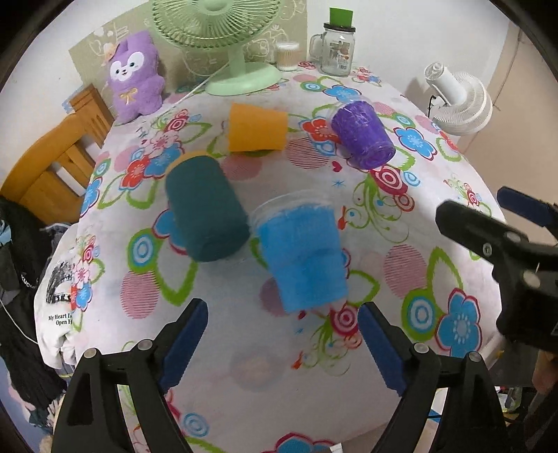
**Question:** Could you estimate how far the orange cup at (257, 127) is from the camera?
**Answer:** Somewhere near 23.2 cm.

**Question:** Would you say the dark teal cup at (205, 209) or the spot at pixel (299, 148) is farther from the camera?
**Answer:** The spot at pixel (299, 148) is farther.

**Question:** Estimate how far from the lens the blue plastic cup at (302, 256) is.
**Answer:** About 14.5 cm from the camera.

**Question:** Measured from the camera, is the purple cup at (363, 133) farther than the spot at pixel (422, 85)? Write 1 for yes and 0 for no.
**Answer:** 0

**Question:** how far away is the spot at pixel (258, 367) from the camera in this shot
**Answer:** The spot at pixel (258, 367) sits about 15.8 cm away.

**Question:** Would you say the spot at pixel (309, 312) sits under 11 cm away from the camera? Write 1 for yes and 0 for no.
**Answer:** 0

